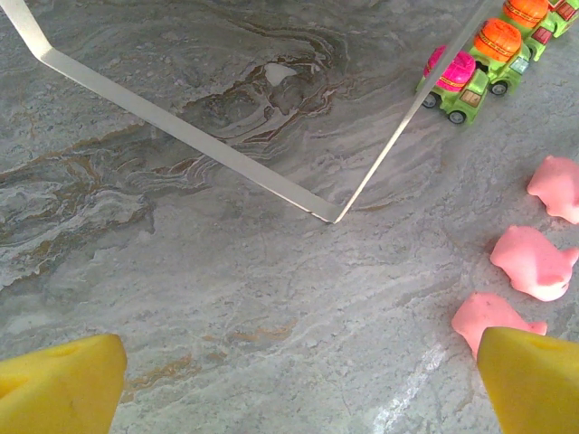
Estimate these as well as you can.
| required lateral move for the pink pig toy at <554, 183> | right |
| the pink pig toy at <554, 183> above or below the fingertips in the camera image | above |
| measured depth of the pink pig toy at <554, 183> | 0.226 m |
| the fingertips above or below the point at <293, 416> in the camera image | above |
